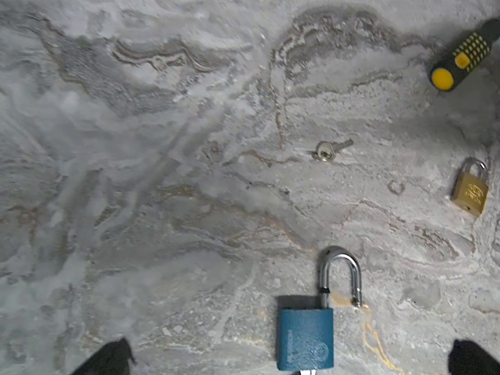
After a pan to centre the loose key seen at (327,149) that goes twice as far as needed, on which side of centre does the loose key seen at (327,149) end up, left or right? Left
Which side of the blue padlock seen at (304,338) would I tap, left or right as seen in the image, to move it closer to the shut brass padlock seen at (470,194)? Left
Would rotating the camera to the right push the loose key seen at (327,149) further from the centre of view? No
